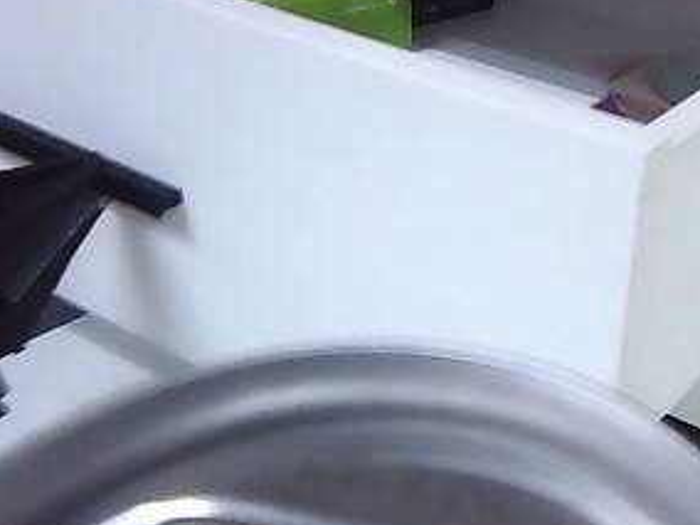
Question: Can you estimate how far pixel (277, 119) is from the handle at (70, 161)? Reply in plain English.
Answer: My estimate is 11.3 centimeters.

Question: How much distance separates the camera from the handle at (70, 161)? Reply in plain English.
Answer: Its depth is about 52.2 centimeters.

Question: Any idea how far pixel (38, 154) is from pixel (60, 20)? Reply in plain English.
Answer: About 6.6 centimeters apart.

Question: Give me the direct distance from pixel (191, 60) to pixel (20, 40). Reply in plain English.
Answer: Around 11.0 centimeters.

